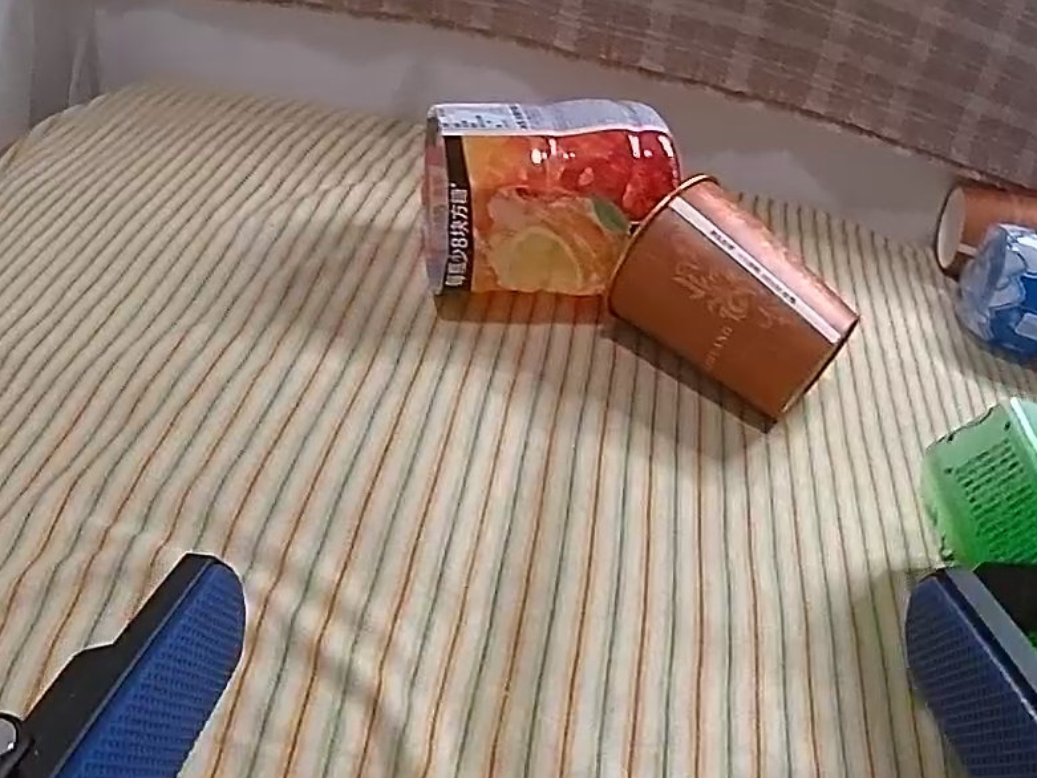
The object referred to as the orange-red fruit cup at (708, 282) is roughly 8.7cm long.
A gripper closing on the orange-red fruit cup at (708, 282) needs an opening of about 5.7cm.
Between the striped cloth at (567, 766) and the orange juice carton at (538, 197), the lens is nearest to the striped cloth.
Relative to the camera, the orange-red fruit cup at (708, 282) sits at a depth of 30.0cm.
